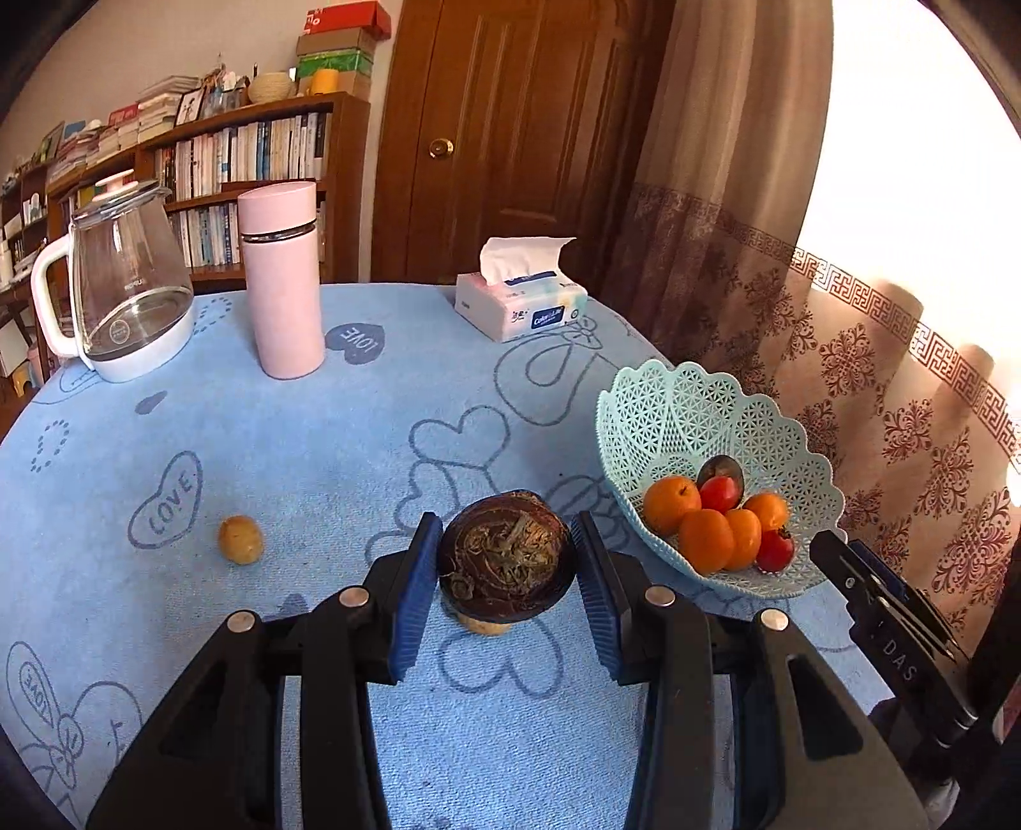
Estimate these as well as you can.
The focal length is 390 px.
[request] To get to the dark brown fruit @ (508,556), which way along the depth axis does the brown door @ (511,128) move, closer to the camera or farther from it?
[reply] closer
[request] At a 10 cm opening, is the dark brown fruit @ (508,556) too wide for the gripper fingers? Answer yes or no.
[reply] No.
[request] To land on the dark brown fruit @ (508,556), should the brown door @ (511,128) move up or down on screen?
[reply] down
